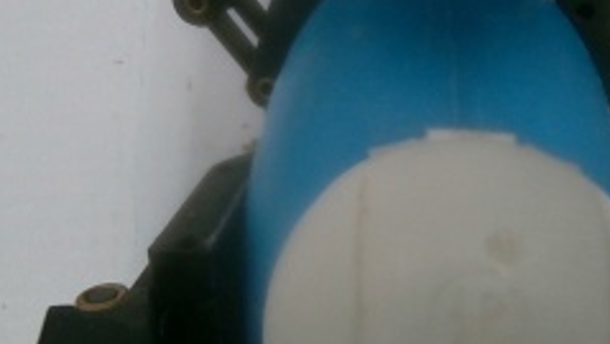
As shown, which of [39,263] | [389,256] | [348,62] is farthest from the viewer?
[39,263]

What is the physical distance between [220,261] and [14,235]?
10.33 inches

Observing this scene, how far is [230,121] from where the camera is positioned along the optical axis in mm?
286

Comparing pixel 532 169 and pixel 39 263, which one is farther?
pixel 39 263

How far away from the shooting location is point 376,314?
5.6 cm

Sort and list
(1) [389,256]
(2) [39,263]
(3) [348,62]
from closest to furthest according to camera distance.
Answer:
(1) [389,256], (3) [348,62], (2) [39,263]

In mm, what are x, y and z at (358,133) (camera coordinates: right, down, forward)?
(7, -5, 69)

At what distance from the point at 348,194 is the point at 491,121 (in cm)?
2.0

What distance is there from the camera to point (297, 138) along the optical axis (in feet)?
0.25

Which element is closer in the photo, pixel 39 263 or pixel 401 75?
pixel 401 75

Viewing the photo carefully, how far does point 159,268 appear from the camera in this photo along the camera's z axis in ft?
0.25

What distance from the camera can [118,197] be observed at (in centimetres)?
29.3

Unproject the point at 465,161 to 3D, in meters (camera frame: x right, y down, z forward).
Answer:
(0.018, -0.001, 0.062)

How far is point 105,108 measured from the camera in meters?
0.30

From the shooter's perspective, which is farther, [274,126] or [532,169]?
[274,126]

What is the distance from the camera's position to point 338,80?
0.08 metres

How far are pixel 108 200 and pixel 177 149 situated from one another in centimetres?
4.4

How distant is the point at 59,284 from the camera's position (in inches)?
11.63

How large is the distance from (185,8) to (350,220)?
71 millimetres

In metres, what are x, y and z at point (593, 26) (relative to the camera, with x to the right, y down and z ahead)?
(0.054, -0.027, 0.099)

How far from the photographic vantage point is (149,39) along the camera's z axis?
0.29 meters

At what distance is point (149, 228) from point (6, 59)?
0.12 meters

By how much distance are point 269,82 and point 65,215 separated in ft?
0.70
